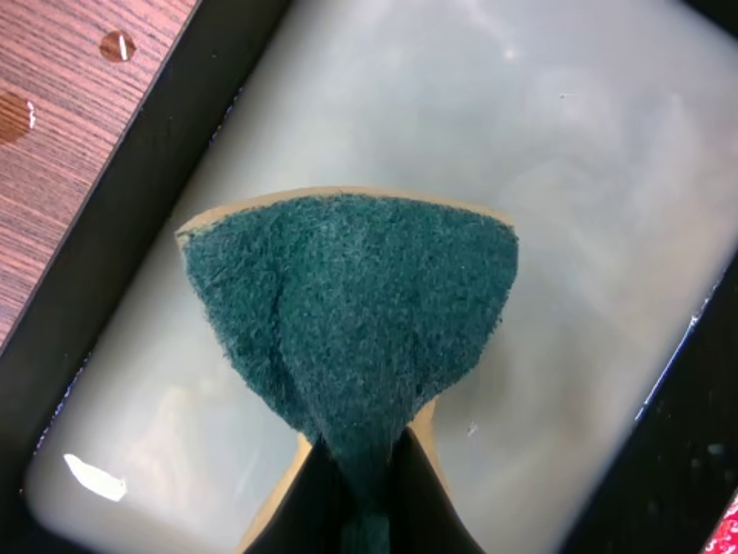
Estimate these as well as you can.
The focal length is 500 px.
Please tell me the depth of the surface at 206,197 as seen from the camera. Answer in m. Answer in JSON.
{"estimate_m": 0.158}
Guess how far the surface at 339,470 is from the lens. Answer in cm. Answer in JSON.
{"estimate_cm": 8.1}
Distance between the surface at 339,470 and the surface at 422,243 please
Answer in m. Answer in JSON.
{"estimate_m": 0.039}
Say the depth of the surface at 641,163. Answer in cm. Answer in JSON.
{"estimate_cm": 16.9}
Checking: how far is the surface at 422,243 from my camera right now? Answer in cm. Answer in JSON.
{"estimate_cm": 8.3}
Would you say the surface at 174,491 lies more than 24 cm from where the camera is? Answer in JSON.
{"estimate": false}
